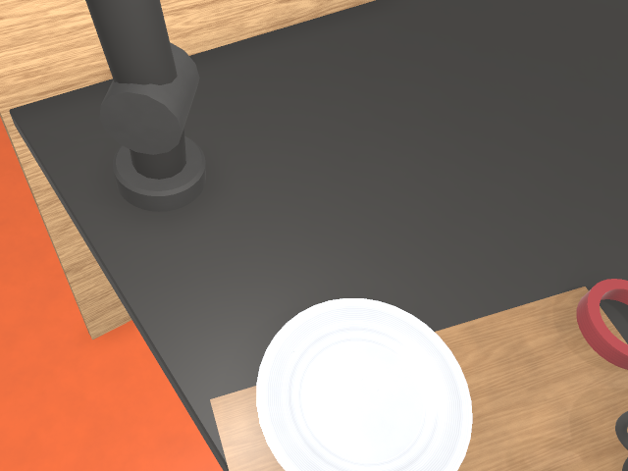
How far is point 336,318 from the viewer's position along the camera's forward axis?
0.570 metres

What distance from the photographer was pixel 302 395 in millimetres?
525

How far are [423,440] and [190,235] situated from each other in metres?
0.327

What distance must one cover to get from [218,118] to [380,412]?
437 millimetres

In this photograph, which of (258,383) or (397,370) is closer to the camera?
(258,383)

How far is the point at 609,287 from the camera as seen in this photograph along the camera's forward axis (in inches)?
24.86

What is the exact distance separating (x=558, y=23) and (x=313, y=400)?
34.23 inches

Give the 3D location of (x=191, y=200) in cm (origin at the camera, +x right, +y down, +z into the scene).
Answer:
(-14.3, -4.1, 64.4)

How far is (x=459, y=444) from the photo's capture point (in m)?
0.506

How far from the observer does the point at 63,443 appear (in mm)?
1076

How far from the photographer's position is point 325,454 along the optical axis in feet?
1.617

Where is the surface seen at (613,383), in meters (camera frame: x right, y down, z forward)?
(0.318, 0.157, 0.585)

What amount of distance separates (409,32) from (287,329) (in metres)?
0.608

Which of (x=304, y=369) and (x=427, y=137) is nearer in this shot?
(x=304, y=369)

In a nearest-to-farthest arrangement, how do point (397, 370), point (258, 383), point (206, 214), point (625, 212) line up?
point (258, 383) < point (397, 370) < point (206, 214) < point (625, 212)

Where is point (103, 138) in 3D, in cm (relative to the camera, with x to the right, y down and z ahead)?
(-26.4, -12.1, 69.1)

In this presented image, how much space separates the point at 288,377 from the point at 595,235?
1.474ft

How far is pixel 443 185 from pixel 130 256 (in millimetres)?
401

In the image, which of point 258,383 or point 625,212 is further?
point 625,212

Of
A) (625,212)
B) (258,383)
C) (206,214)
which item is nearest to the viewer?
(258,383)

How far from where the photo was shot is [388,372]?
0.552 m

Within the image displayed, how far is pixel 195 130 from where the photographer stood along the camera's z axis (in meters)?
0.722

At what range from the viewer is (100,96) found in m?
0.736
